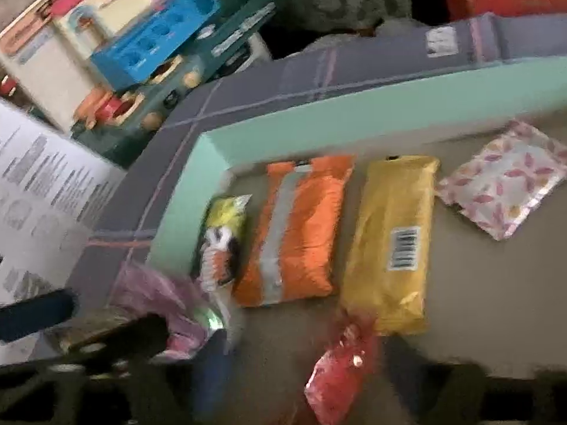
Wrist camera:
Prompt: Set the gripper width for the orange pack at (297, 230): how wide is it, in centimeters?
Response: 5.6

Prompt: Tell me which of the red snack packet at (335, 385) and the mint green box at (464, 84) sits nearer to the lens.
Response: red snack packet

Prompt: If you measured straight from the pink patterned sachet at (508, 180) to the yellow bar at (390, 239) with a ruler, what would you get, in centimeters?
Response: 8.2

